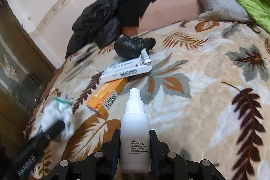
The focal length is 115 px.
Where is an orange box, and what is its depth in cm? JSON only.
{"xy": [105, 97], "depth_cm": 22.6}
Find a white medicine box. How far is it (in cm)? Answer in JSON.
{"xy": [126, 71], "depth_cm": 23.6}
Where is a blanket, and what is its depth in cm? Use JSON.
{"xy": [210, 104], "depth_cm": 14.4}
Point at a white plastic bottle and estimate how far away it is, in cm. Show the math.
Location: (134, 133)
Opposite edges: (120, 130), (149, 130)
Size in the image = 149 − 120 = 29 px
True size ≈ 2.8 cm
Distance from the camera = focal length × true size ÷ size in the image = 115 × 2.8 ÷ 29 = 11.1 cm
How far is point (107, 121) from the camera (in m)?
0.213
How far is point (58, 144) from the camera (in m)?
0.222
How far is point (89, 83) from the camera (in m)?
0.348
